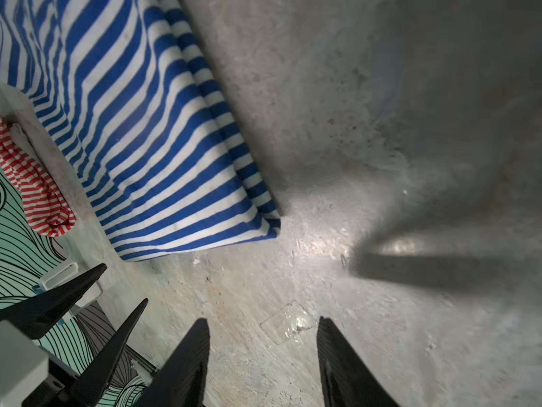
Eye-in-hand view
For the point at (400,260) versus the point at (385,24), the deeper object is the point at (400,260).
Of the point at (464,42) and the point at (354,240), the more distant from the viewpoint is the point at (354,240).
The point at (225,193) is at a depth of 0.101 m.
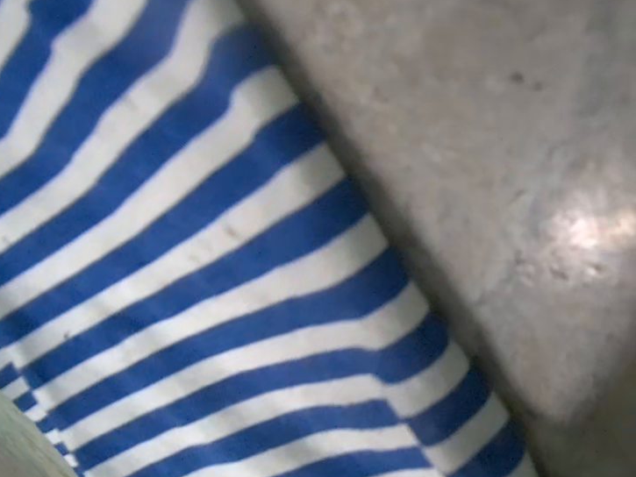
For the point at (182,93) versus the point at (36,136), the deeper object is the point at (36,136).
Of the point at (231,309) and the point at (286,24), the more distant from the viewpoint is the point at (231,309).
The point at (223,340) is at a depth of 0.102 m.
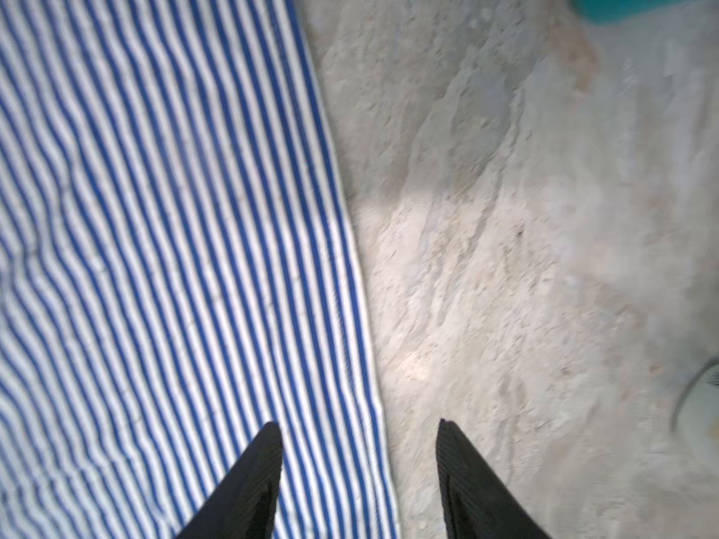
Of the point at (151,125) and the point at (140,511), the more distant from the viewpoint is the point at (140,511).
The point at (370,251) is at a depth of 0.175 m.
